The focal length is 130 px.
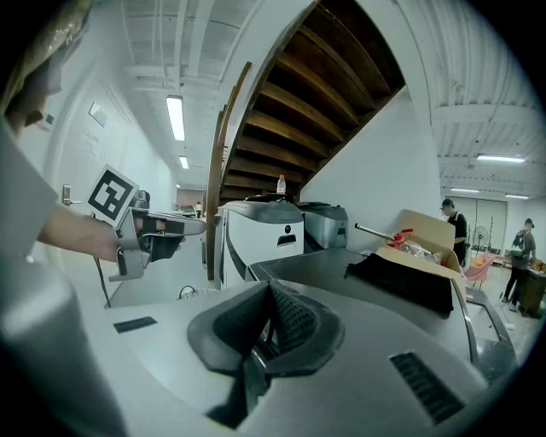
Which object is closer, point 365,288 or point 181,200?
point 365,288

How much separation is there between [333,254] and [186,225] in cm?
58.5

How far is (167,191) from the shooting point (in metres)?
3.36

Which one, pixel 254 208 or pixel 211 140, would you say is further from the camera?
pixel 211 140

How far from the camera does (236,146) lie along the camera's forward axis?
1.12 metres

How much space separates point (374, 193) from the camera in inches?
45.82

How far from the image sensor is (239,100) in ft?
4.58

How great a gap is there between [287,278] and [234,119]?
236.6cm

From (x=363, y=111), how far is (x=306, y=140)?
2.506 feet

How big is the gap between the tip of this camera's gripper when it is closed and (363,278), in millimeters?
393

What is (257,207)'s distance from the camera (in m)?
0.72

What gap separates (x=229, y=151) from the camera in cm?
116.2

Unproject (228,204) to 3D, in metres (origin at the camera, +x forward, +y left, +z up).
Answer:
(0.918, 0.329, 0.092)

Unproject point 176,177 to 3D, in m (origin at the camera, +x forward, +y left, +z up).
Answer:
(3.916, 3.490, 1.408)

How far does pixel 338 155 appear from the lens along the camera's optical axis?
57.18 inches

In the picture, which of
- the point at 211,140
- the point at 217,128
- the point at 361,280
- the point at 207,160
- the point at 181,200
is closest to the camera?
the point at 361,280

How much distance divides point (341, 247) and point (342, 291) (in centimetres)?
106.4

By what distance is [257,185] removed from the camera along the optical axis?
1.77 metres

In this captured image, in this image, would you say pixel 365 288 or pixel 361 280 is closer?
pixel 365 288

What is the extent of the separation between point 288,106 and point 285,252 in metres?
1.16

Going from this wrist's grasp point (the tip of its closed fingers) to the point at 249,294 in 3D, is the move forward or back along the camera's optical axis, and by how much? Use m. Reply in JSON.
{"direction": "back", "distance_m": 0.022}

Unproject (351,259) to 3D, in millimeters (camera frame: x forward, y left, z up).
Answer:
(500, -346, -185)

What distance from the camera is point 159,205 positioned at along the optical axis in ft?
9.24

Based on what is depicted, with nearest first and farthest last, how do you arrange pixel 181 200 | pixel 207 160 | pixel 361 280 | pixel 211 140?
pixel 361 280, pixel 211 140, pixel 207 160, pixel 181 200

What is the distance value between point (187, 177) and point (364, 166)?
5.46 m

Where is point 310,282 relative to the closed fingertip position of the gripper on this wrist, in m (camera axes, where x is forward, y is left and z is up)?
(0.218, -0.109, -0.128)

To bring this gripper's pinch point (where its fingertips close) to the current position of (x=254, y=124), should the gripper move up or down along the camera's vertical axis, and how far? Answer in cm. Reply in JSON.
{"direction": "up", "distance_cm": 86.0}
